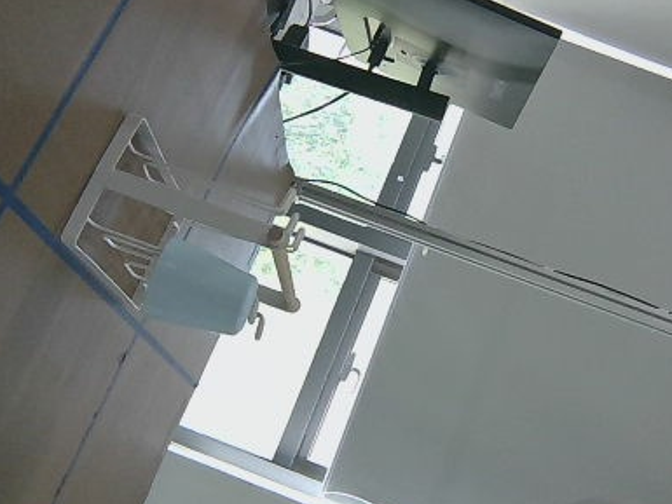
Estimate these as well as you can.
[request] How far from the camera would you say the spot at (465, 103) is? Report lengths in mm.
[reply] 1358 millimeters
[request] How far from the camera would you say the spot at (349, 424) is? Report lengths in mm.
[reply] 2491 millimeters
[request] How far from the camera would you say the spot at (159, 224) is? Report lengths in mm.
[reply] 912 millimeters
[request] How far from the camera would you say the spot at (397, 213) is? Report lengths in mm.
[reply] 1419 millimeters
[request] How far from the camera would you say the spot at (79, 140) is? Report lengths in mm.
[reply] 671 millimeters
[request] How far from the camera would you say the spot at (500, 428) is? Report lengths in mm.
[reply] 2459 millimeters
